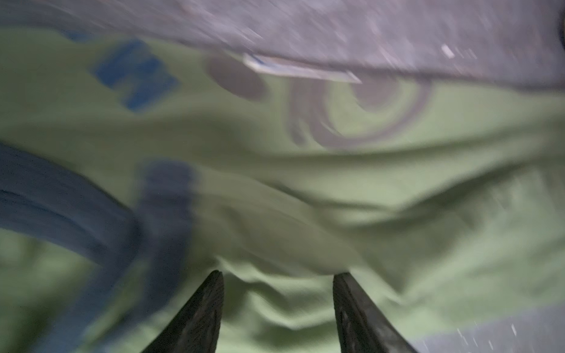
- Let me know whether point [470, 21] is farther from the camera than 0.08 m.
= yes
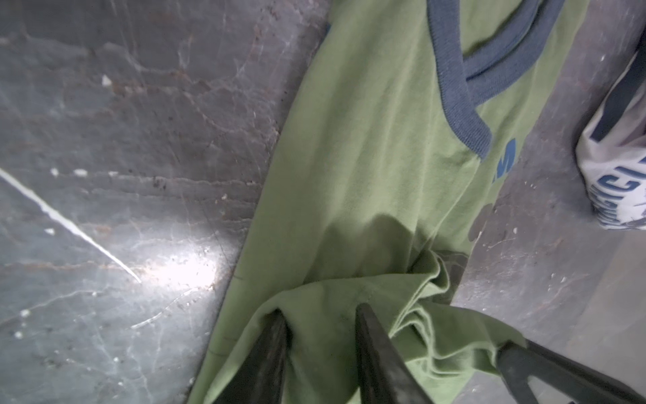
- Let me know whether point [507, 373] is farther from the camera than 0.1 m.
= yes
